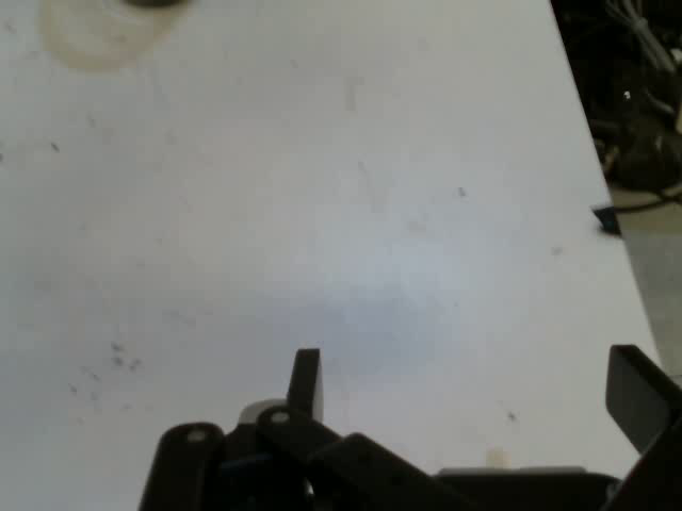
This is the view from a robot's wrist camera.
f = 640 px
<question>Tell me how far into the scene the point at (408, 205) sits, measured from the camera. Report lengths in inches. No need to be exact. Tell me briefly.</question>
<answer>Roughly 12 inches.</answer>
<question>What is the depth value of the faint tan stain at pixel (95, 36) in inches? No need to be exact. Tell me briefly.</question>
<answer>13 inches, roughly.</answer>
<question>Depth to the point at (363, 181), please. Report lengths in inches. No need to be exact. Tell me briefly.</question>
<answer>Roughly 13 inches from the viewpoint.</answer>
